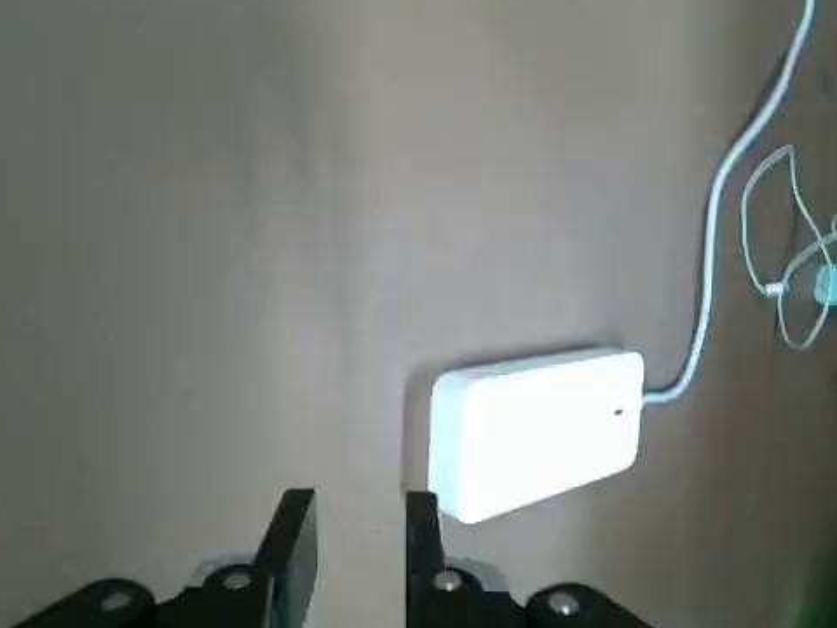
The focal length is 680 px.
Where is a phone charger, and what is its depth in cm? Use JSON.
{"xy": [523, 430], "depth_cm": 41.9}
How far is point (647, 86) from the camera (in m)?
0.503
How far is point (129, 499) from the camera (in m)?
0.292
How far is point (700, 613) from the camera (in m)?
0.672
